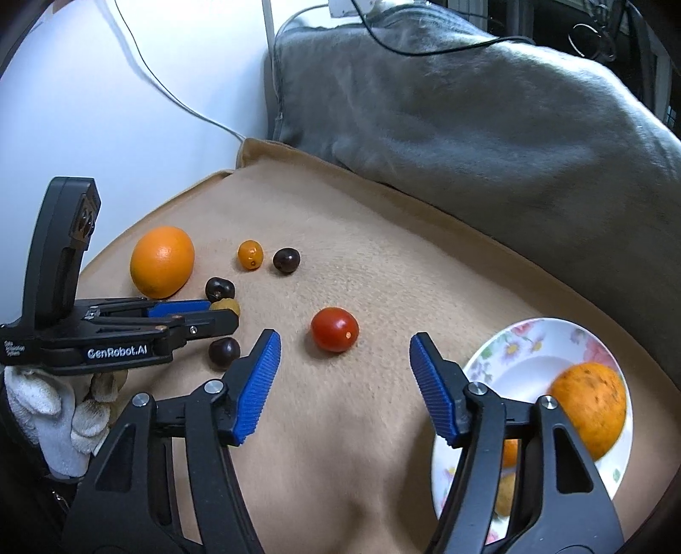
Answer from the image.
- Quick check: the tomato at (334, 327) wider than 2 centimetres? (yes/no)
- yes
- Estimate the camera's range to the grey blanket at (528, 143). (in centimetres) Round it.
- 14 centimetres
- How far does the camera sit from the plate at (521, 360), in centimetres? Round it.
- 14 centimetres
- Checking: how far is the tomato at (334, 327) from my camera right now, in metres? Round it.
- 0.17 metres
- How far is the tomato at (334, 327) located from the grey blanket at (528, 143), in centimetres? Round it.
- 19 centimetres
